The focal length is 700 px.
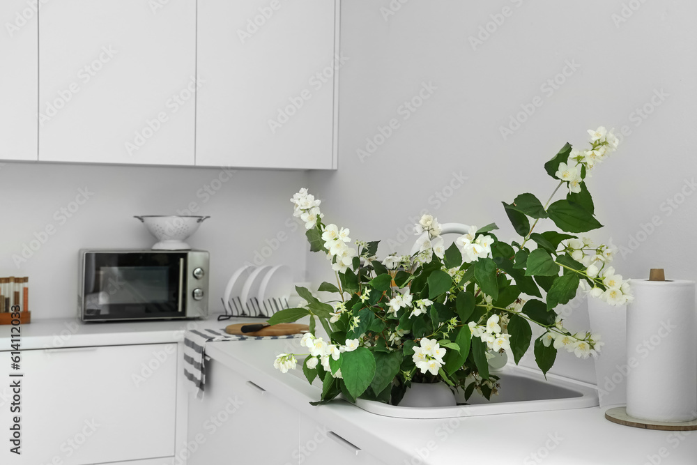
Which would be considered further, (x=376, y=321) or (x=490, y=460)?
(x=376, y=321)

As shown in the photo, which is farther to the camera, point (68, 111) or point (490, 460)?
point (68, 111)

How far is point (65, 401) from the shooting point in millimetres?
2145

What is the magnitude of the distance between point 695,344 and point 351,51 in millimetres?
1724

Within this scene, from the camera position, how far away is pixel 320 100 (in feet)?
8.52

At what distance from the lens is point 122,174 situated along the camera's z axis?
8.66 feet

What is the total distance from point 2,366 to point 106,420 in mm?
351

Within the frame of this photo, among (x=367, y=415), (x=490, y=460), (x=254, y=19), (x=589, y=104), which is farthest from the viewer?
(x=254, y=19)

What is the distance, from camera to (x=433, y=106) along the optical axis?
2.00m

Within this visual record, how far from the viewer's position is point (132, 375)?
221 cm

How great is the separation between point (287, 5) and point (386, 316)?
1.70 m

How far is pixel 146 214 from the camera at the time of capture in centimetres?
268

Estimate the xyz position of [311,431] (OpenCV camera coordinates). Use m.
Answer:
(-0.07, 0.37, 1.29)

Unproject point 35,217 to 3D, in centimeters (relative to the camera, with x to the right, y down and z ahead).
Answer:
(-113, -5, 252)

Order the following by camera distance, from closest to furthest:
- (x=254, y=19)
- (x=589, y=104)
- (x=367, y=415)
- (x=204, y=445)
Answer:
(x=367, y=415) → (x=589, y=104) → (x=204, y=445) → (x=254, y=19)

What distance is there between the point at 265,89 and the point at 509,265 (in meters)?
1.60

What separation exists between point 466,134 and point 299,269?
1.26 metres

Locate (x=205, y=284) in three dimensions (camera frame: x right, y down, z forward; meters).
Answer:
(-0.51, 0.19, 2.52)

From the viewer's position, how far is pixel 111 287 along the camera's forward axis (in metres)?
2.41

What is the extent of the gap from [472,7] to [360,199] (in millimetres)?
808

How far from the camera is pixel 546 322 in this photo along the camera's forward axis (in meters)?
1.21

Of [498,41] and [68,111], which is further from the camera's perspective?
[68,111]

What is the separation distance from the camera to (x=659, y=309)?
3.53 feet
